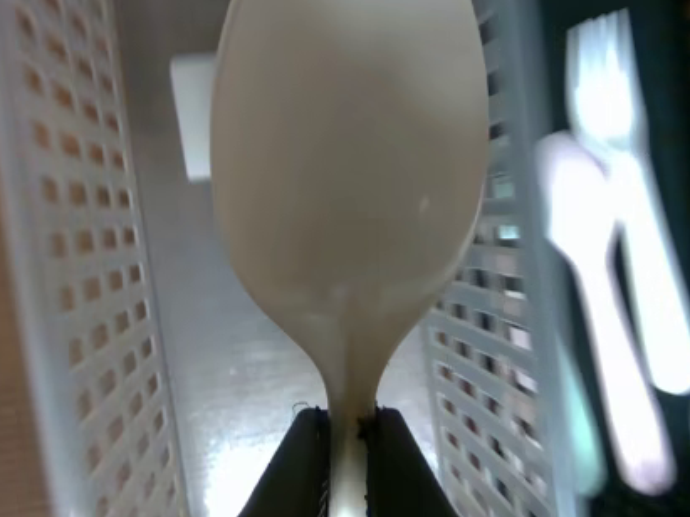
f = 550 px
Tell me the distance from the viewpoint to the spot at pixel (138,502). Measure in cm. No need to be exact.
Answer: 16 cm
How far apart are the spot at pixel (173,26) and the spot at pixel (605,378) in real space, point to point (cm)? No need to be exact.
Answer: 22 cm
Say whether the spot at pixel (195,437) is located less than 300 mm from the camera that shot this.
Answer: yes
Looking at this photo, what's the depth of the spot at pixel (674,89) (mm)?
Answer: 222 mm
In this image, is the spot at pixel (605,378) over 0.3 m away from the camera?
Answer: no
